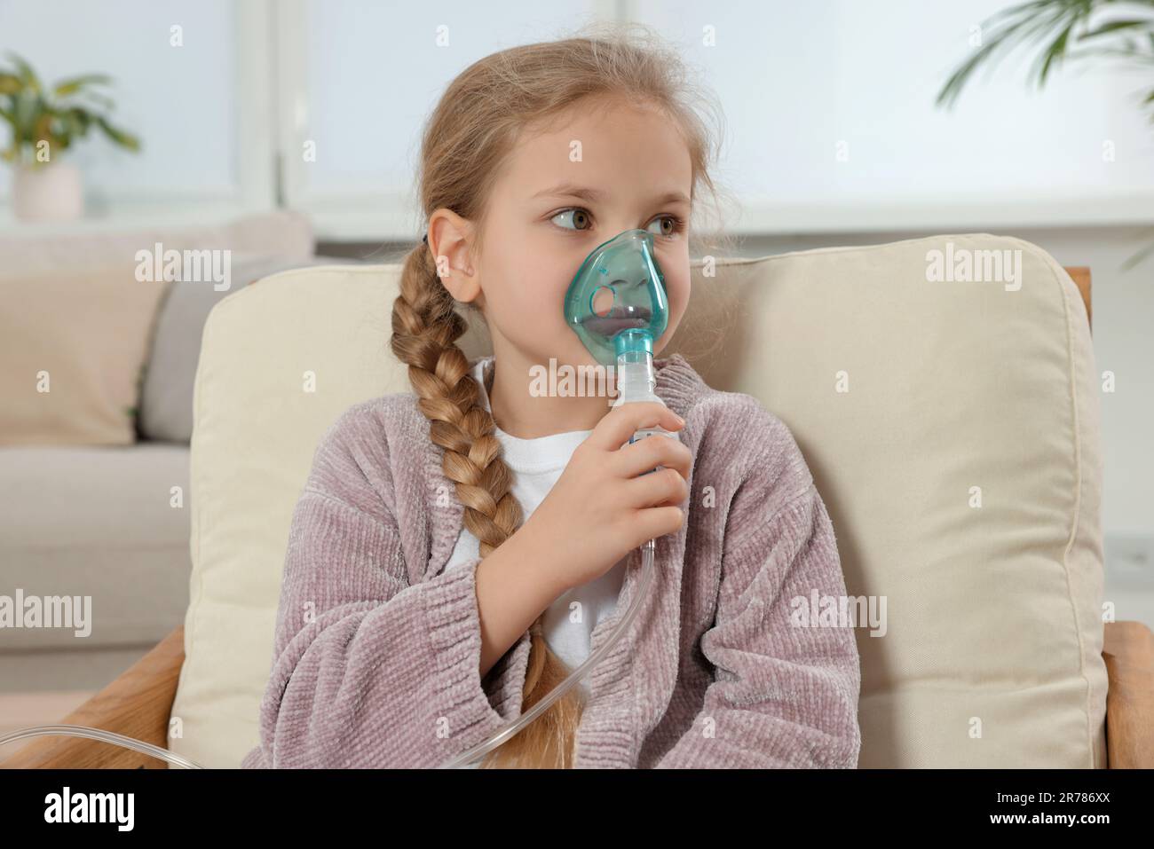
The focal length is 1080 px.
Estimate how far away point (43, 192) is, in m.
2.801
